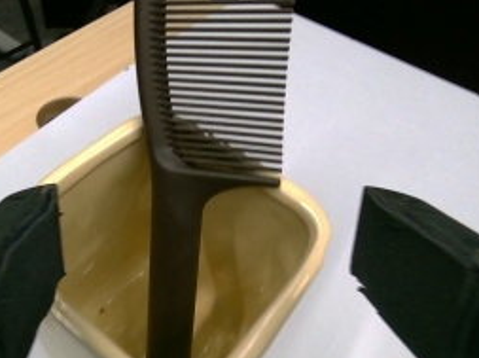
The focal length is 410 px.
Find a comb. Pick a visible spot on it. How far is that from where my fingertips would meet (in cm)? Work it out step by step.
Where the fingertips would meet: at (216, 217), depth: about 11.2 cm
Comb: at (211, 25), depth: about 10.7 cm
Ahead = object depth - fingertip depth = 10.7 - 11.2 = -0.5 cm
Right of the fingertips: about -0.2 cm
Down from the fingertips: about -5.0 cm
Straight-line distance = sqrt(ahead^2 + right^2 + down^2) = sqrt((-0.5)^2 + (-0.2)^2 + (-5.0)^2) = 5.0 cm
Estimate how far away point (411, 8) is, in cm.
70.6
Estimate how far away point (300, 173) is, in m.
0.290
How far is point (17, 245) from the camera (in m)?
0.077
